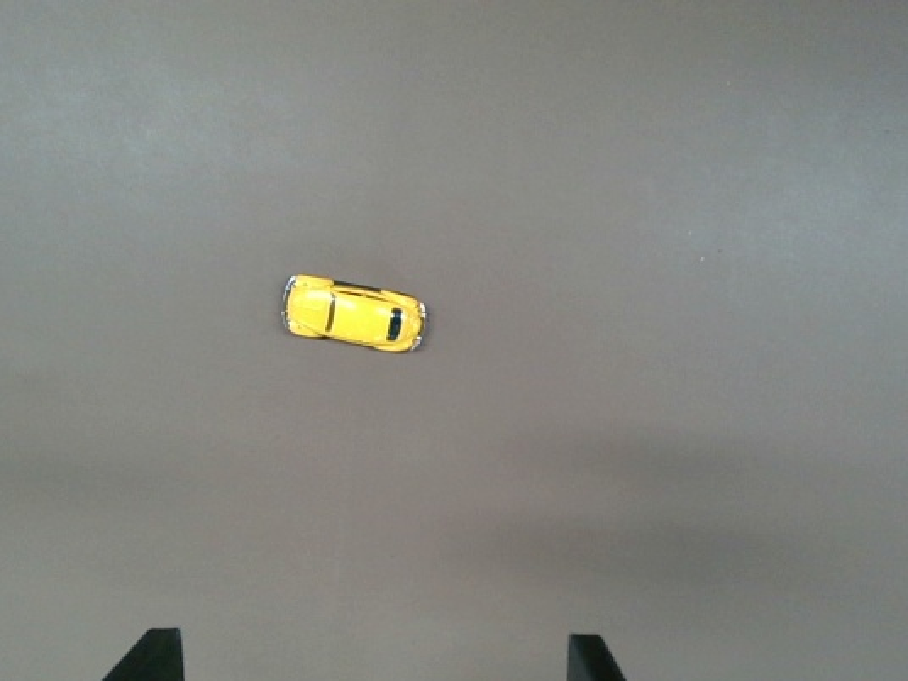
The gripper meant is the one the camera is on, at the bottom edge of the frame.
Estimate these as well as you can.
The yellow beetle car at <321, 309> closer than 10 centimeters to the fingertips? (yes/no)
No.
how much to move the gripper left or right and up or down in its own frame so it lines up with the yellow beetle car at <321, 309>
6.4 centimeters left, 9.6 centimeters up.
